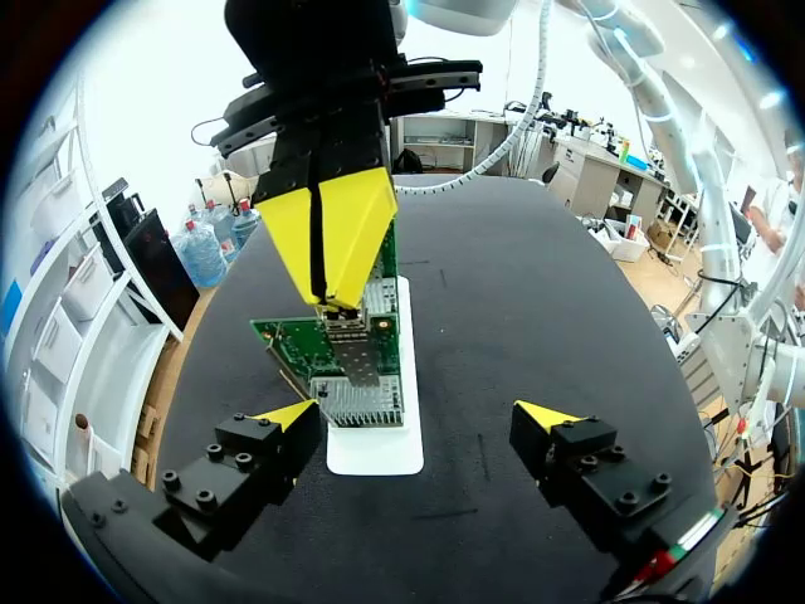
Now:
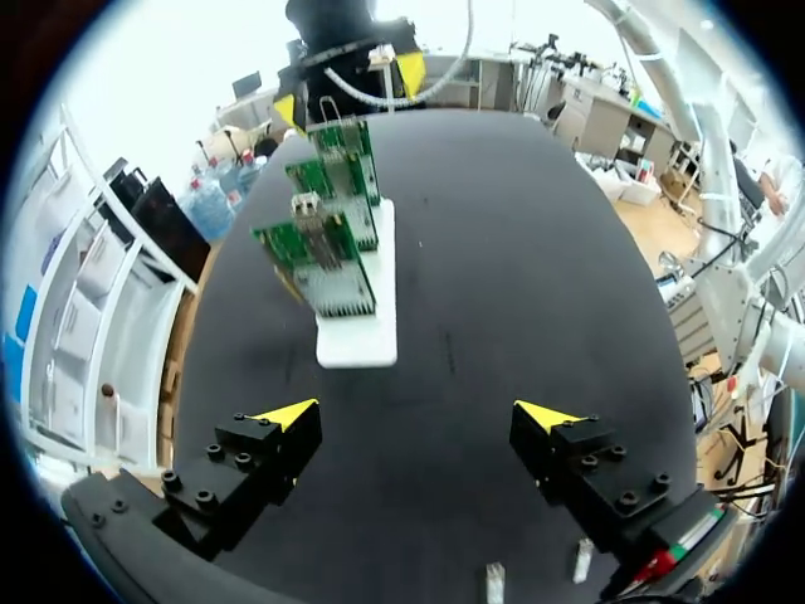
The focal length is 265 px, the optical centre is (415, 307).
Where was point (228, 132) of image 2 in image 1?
[227, 176]
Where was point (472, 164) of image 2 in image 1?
[486, 233]
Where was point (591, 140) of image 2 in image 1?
[582, 200]
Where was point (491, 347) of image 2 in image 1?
hidden
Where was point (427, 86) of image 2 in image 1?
[423, 148]
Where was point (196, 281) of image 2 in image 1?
[182, 328]
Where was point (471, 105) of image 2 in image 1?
[464, 168]
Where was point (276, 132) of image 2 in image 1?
hidden
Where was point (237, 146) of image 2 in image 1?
[235, 193]
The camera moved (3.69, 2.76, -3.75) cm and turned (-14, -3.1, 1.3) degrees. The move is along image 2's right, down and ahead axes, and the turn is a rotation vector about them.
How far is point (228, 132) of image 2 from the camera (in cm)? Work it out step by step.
In image 1: (227, 176)
Lens distortion: too large to triangulate
Depth: about 121.0 cm
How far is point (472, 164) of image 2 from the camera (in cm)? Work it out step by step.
In image 1: (486, 233)
Lens distortion: too large to triangulate
Depth: about 40.7 cm
